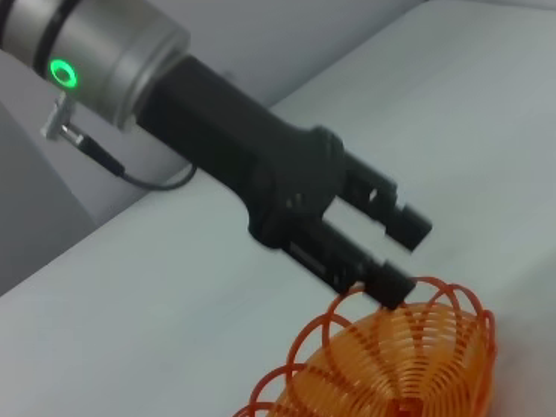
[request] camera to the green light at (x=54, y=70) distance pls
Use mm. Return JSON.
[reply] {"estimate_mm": 416}
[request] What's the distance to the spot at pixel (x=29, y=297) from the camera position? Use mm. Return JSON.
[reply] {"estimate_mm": 894}
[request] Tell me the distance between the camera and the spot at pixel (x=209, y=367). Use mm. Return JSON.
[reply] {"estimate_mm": 647}
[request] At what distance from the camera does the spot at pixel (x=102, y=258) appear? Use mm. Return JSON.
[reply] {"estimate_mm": 888}
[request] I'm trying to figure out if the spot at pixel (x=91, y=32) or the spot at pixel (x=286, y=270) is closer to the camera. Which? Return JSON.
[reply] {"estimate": "spot at pixel (x=91, y=32)"}
